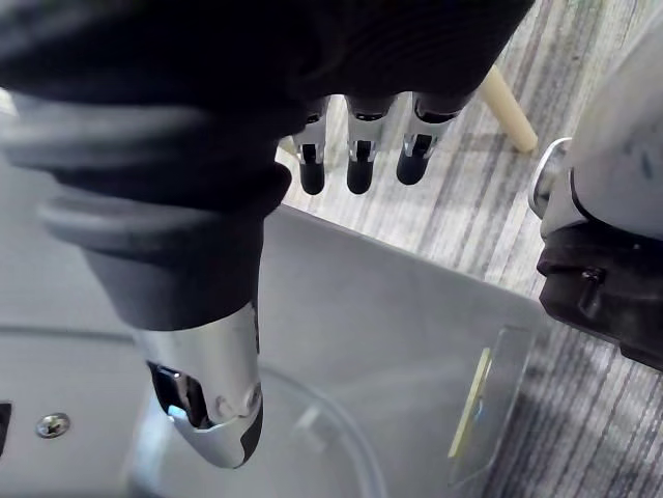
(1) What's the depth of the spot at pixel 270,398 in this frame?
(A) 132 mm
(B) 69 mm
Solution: A
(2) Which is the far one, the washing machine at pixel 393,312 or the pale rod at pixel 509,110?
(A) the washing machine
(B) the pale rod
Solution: B
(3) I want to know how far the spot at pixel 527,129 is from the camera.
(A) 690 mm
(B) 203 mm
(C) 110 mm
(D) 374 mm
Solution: D
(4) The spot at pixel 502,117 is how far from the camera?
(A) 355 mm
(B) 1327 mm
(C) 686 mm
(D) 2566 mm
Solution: A
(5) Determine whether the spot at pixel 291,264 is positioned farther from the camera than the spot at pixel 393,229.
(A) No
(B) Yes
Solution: A
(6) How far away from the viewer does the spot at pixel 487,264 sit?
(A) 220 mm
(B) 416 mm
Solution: B
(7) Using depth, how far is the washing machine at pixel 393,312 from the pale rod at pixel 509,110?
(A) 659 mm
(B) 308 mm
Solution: B
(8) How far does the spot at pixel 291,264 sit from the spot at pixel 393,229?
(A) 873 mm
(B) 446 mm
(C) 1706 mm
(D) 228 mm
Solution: B
